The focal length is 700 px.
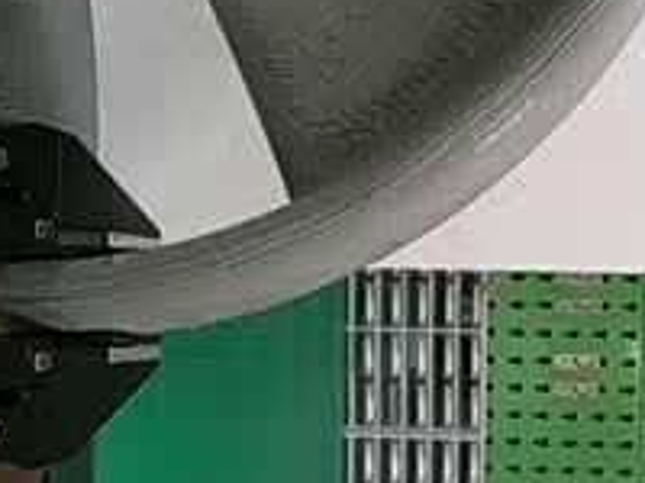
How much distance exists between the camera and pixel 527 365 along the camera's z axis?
3.894 ft

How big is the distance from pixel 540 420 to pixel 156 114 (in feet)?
3.24

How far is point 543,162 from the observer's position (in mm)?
352

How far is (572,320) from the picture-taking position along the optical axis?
3.838 ft

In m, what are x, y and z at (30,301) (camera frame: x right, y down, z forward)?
(-0.051, 0.011, 0.132)

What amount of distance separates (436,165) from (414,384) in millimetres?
998

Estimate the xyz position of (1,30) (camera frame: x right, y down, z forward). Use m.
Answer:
(-0.064, -0.043, 0.158)

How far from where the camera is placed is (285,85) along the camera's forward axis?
0.15 m

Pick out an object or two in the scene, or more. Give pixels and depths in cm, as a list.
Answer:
- drawer rack (414, 449): 107.2 cm

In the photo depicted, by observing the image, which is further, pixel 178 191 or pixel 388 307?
pixel 388 307

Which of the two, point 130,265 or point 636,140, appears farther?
point 636,140

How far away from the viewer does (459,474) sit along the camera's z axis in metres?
1.05

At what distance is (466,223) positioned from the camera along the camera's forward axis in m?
0.36

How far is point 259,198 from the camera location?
15.27 inches

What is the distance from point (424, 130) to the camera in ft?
0.40

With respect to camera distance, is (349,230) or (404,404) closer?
(349,230)

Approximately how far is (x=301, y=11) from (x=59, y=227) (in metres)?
0.06

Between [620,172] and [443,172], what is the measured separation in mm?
261
